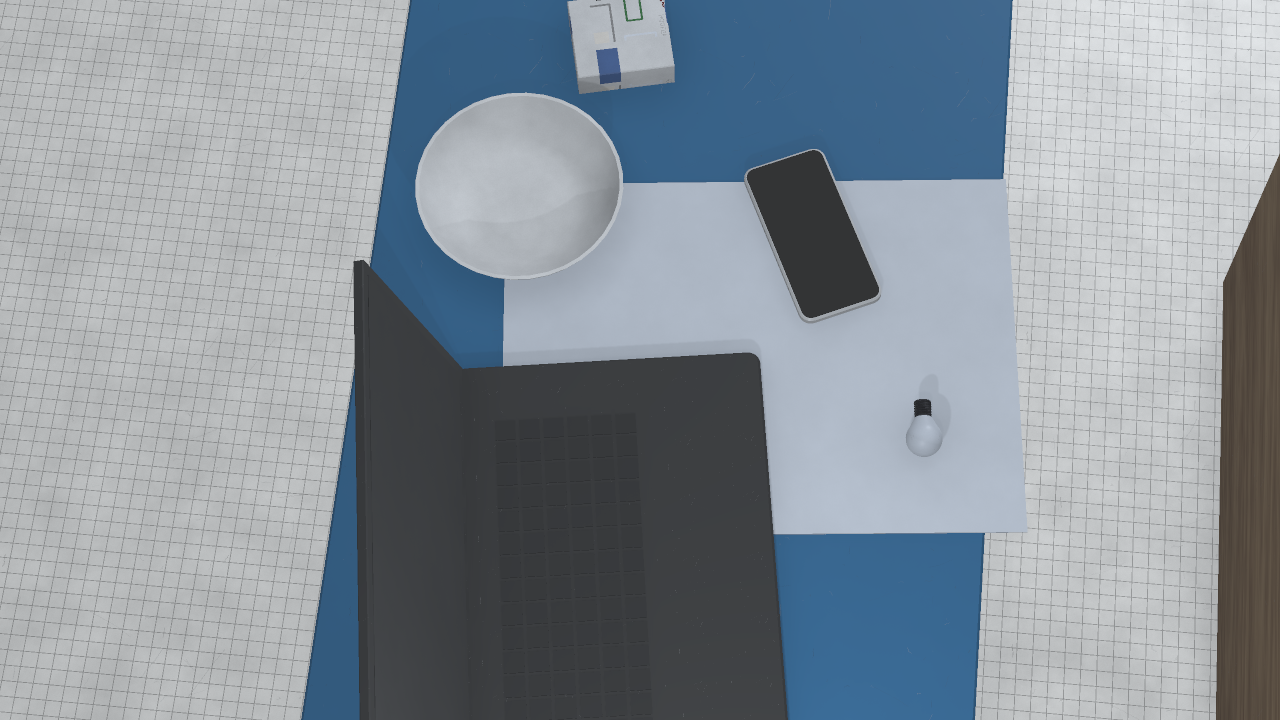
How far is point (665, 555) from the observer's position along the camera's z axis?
2.078 m

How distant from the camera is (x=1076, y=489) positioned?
2.948 metres

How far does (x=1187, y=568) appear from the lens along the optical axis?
2911 mm

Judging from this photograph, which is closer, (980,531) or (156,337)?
(980,531)

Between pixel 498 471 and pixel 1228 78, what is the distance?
4.502ft

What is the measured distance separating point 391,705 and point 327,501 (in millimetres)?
1118

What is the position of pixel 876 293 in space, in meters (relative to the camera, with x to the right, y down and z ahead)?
(0.190, -0.054, 2.164)

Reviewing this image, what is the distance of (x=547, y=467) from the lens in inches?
82.92

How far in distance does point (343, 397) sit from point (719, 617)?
1.038m

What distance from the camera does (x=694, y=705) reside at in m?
2.031

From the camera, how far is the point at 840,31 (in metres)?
2.269

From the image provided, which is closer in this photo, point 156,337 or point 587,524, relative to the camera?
point 587,524

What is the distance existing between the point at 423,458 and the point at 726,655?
27.6cm

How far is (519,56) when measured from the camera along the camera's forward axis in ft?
7.431

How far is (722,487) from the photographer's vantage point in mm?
2098

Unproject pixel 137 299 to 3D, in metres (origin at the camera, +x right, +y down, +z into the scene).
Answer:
(-0.571, -0.069, 3.057)
